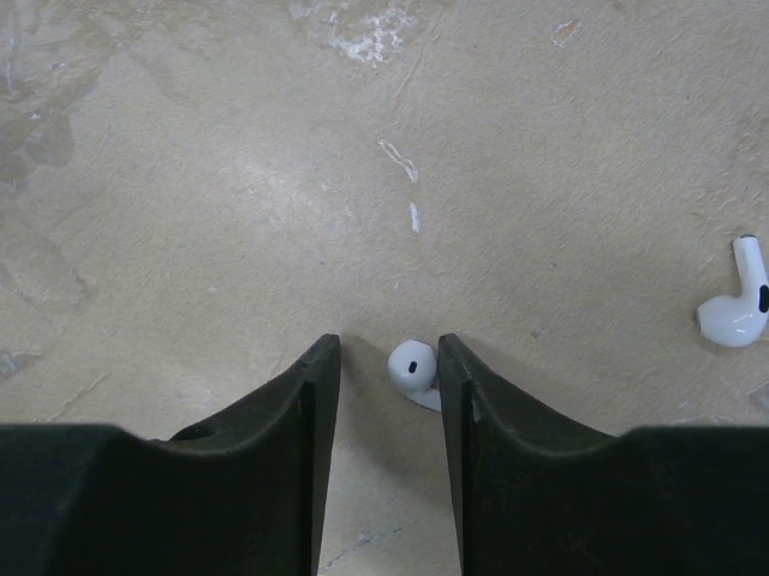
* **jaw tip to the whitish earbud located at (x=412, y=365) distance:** 10mm
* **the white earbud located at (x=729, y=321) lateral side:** right
